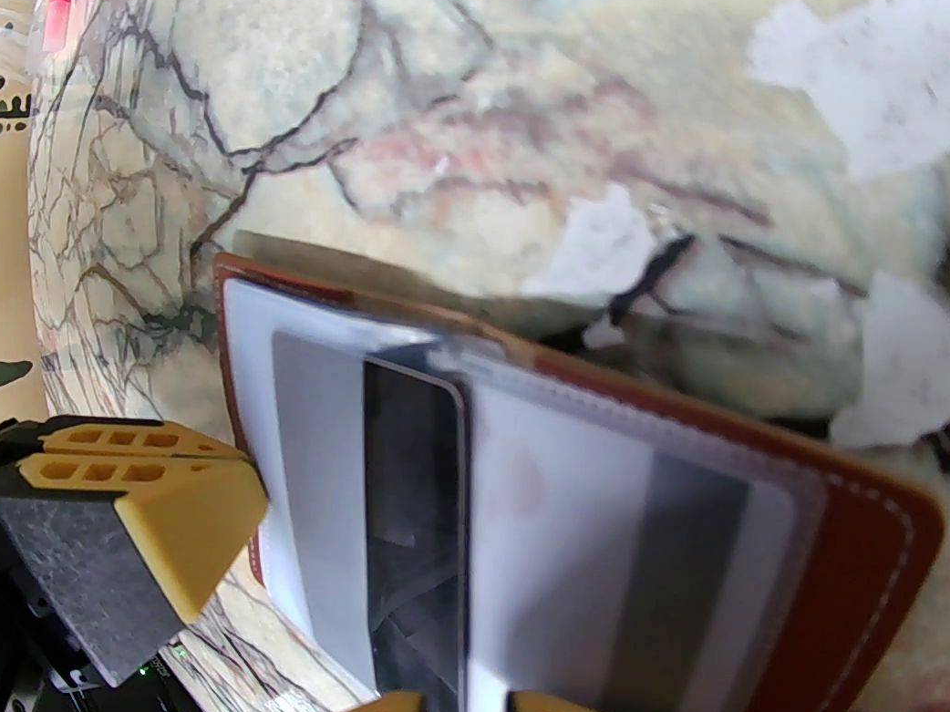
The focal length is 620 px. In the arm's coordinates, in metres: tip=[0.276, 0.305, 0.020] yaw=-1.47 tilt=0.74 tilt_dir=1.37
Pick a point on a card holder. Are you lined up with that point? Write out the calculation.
Card holder: at (856, 548)
Going straight down, the gripper lands at: (519, 638)
Gap right in the picture ≈ 0.048 m
Gap up in the picture ≈ 0.035 m
Picture right, in the arm's axes = (cos(yaw), sin(yaw)) = (cos(-1.47), sin(-1.47)) = (0.101, -0.995)
Picture up, in the arm's axes = (-sin(yaw), cos(yaw)) = (0.995, 0.101)
Move = gap right * picture right + gap up * picture up = 0.048 * (0.101, -0.995) + 0.035 * (0.995, 0.101) = (0.040, -0.044) m
New position = tip + move = (0.276, 0.305) + (0.040, -0.044) = (0.316, 0.261) m
Length of the move = sqrt(0.040^2 + (-0.044)^2) = 0.059 m
Lined up (within 0.02 m)? 0.059 >= 0.02, so no
